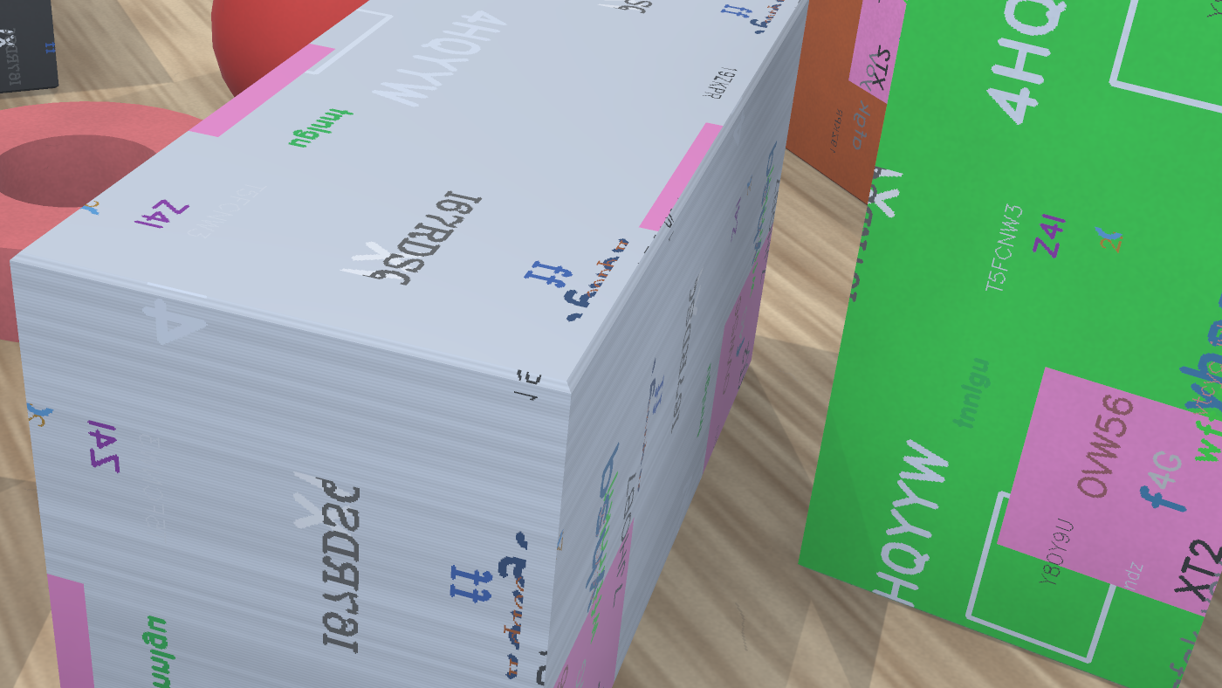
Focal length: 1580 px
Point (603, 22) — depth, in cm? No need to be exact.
approx. 24 centimeters

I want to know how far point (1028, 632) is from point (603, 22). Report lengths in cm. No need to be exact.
approx. 11 centimeters

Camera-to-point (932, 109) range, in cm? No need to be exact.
approx. 21 centimeters

